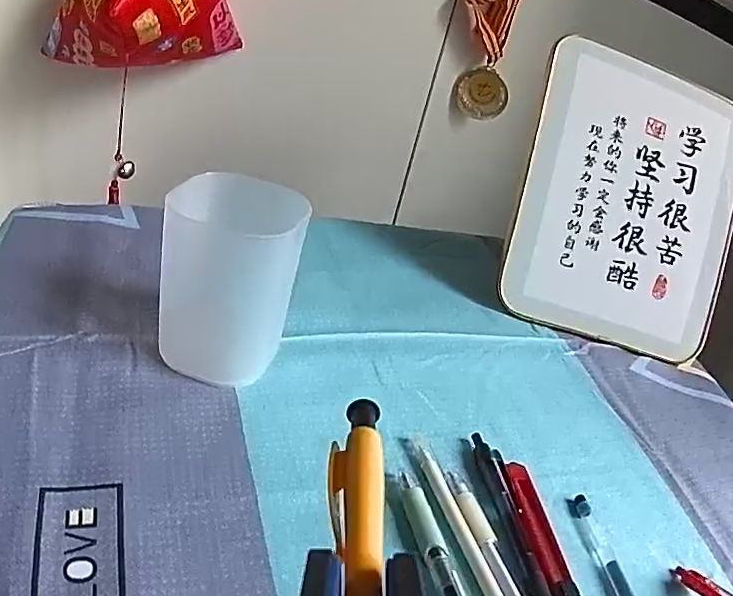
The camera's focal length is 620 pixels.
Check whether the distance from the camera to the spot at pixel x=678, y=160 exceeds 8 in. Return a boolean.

true

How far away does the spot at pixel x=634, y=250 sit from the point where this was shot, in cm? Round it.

Approximately 46 cm.

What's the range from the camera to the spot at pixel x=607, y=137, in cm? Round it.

Its depth is about 46 cm.

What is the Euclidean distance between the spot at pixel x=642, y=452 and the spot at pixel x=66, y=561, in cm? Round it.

Looks like 34 cm.

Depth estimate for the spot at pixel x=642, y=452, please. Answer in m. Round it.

About 0.36 m from the camera.

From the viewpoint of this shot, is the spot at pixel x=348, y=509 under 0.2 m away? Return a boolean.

true

